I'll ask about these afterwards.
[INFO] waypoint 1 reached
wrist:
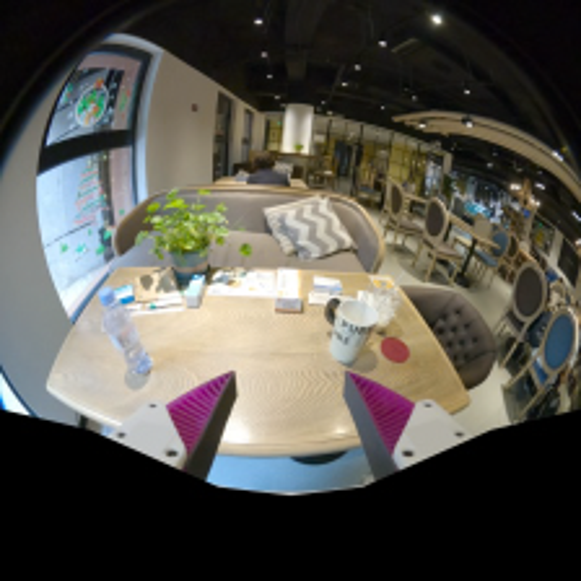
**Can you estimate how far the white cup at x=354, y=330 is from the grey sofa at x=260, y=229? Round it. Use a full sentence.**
The vector from the grey sofa at x=260, y=229 to the white cup at x=354, y=330 has a length of 1.4 m.

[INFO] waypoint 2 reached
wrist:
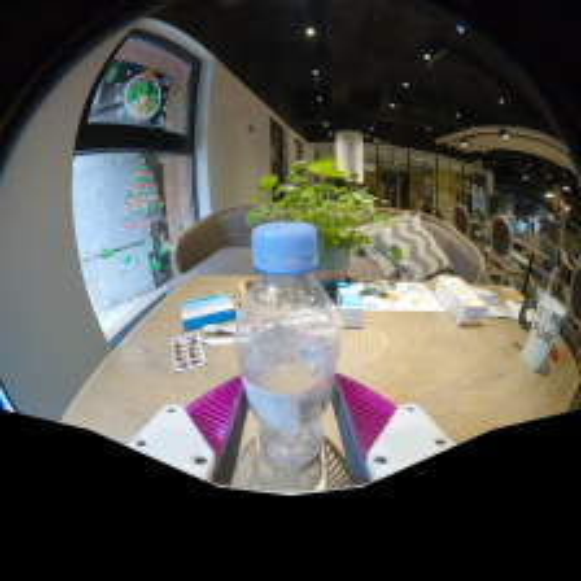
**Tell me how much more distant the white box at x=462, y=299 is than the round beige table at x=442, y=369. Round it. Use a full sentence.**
The extra depth of the white box at x=462, y=299 over the round beige table at x=442, y=369 is 0.1 m.

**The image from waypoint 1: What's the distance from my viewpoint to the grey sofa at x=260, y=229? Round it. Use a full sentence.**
The grey sofa at x=260, y=229 lies at roughly 1.6 m from the camera.

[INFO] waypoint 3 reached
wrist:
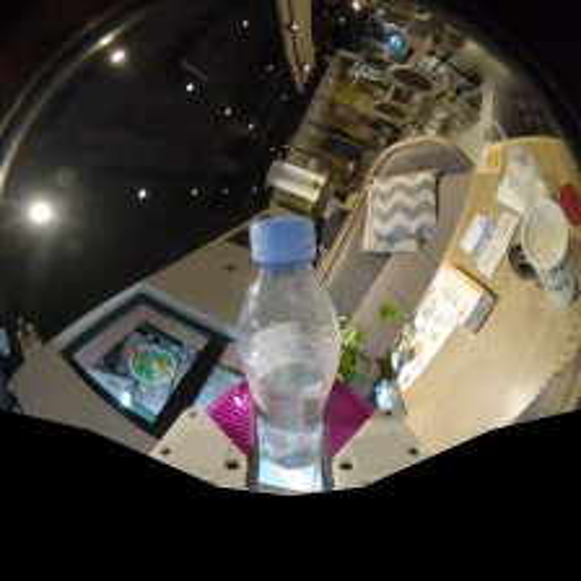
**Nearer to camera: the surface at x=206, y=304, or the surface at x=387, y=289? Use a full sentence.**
Of the surface at x=387, y=289 and the surface at x=206, y=304, the one nearer the lens is the surface at x=387, y=289.

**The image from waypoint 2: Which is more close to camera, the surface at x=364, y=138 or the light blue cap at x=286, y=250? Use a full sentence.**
Of the surface at x=364, y=138 and the light blue cap at x=286, y=250, nearest the camera position is the light blue cap at x=286, y=250.

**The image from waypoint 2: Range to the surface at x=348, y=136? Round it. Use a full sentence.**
The surface at x=348, y=136 lies at roughly 4.2 m from the camera.

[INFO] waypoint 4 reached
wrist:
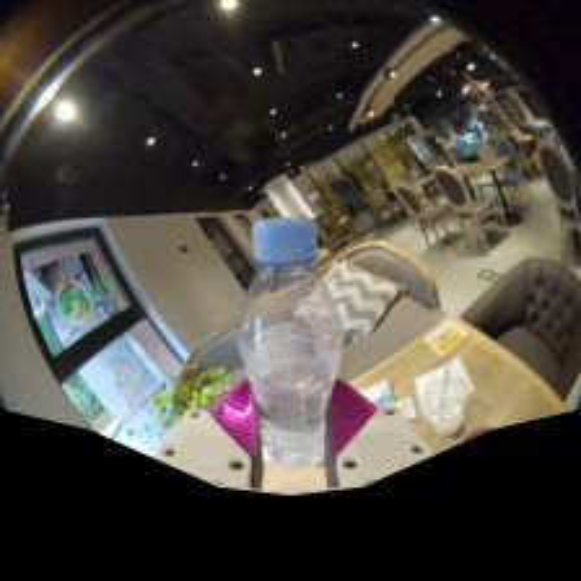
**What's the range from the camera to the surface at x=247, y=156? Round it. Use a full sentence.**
In camera coordinates, the surface at x=247, y=156 has a depth of 4.1 m.

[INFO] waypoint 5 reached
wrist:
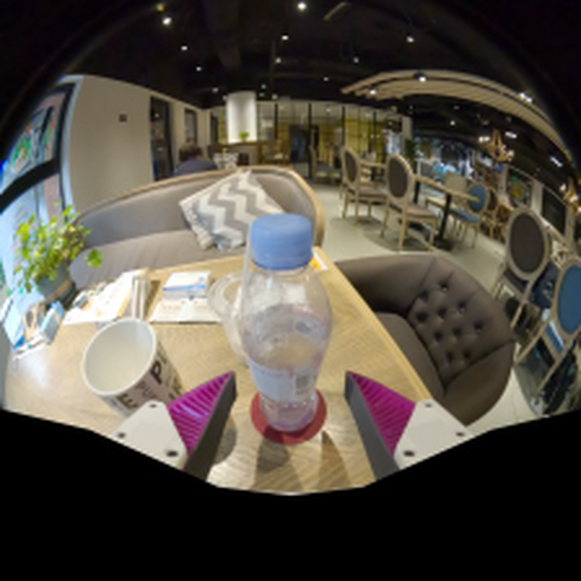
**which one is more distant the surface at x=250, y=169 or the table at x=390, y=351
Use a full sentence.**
Between the surface at x=250, y=169 and the table at x=390, y=351, the greater distance from the camera belongs to the surface at x=250, y=169.

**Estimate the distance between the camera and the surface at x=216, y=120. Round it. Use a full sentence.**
Along the camera's viewing axis, the surface at x=216, y=120 is 4.7 m out.

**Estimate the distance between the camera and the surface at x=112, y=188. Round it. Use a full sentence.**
The camera is separated from the surface at x=112, y=188 by 1.6 m.

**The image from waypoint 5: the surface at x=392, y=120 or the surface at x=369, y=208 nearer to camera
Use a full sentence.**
Of the surface at x=369, y=208 and the surface at x=392, y=120, the one nearer the lens is the surface at x=369, y=208.

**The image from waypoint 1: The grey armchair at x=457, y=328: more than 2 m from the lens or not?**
No

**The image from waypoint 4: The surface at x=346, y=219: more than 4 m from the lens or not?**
Yes

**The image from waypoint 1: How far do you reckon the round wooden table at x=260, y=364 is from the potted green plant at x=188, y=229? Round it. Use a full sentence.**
The 3D distance between the round wooden table at x=260, y=364 and the potted green plant at x=188, y=229 comes to 0.4 m.

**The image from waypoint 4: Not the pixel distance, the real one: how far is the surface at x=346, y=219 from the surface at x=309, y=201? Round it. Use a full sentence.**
Between the surface at x=346, y=219 and the surface at x=309, y=201, the distance is 1.6 m.

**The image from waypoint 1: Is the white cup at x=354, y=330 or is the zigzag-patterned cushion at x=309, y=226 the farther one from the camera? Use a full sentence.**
Between the white cup at x=354, y=330 and the zigzag-patterned cushion at x=309, y=226, the one lying at greater depth is the zigzag-patterned cushion.

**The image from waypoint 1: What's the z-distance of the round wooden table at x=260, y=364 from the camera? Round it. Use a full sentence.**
From the lens, the round wooden table at x=260, y=364 is about 0.5 m away.

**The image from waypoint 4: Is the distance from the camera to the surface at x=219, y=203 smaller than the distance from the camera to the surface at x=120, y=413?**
No

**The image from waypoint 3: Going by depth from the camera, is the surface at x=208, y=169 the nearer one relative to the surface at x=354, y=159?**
Yes

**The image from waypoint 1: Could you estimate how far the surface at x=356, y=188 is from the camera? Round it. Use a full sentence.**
The surface at x=356, y=188 lies at roughly 5.7 m from the camera.

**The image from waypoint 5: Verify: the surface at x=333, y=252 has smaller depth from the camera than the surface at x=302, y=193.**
No

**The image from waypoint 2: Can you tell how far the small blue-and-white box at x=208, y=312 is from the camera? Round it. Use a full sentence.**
Along the camera's viewing axis, the small blue-and-white box at x=208, y=312 is 0.4 m out.

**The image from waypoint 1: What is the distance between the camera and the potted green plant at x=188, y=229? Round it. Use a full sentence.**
The potted green plant at x=188, y=229 sits 0.6 m from the camera.

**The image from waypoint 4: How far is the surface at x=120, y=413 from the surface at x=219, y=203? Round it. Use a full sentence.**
The vector from the surface at x=120, y=413 to the surface at x=219, y=203 has a length of 4.5 m.

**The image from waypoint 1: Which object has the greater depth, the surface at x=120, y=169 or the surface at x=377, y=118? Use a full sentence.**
As for the surface at x=120, y=169 and the surface at x=377, y=118, the farther away is the surface at x=377, y=118.

